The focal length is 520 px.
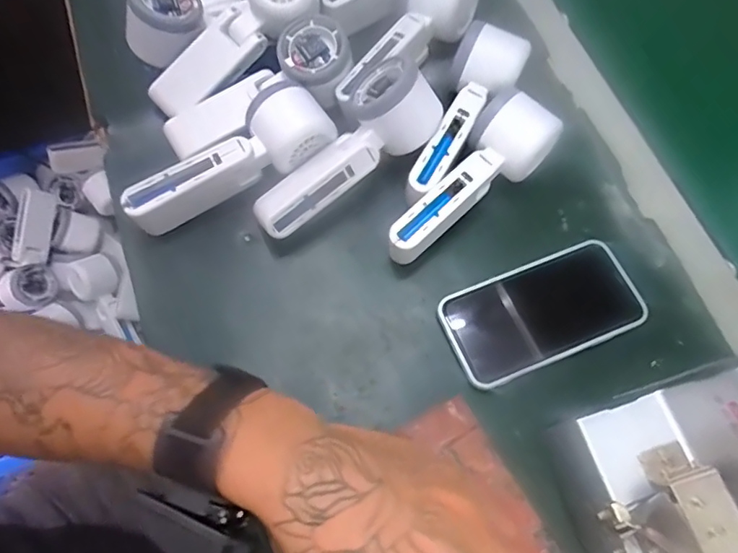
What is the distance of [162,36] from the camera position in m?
0.42

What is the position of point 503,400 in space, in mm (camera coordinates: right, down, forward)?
(97, 89, 375)

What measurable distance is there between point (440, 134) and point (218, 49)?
191 mm

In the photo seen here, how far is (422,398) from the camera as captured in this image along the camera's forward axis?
1.244 ft

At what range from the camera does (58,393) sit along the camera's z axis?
271mm

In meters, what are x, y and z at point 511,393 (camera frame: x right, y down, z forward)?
(0.102, 0.084, 0.376)

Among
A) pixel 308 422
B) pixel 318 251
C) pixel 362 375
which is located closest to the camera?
pixel 308 422

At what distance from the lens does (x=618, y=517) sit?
0.28 metres

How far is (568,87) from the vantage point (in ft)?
1.53

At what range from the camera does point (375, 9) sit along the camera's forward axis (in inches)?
18.27

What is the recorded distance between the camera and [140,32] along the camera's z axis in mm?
429

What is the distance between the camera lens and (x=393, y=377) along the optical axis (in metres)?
0.38

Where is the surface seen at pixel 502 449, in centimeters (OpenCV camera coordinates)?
(9.3, 12.0, 36.4)

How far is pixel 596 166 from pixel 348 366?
10.38 inches

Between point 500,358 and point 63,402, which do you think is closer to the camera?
point 63,402

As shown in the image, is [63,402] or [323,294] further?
[323,294]

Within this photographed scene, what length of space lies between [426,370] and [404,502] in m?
0.15

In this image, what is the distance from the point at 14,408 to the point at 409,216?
267 mm

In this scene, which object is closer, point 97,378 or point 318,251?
point 97,378

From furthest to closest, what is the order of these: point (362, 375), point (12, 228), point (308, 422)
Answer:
point (12, 228) → point (362, 375) → point (308, 422)

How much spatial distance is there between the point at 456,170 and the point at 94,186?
538 millimetres

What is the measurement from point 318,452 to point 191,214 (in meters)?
0.24

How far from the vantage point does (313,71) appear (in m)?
0.41
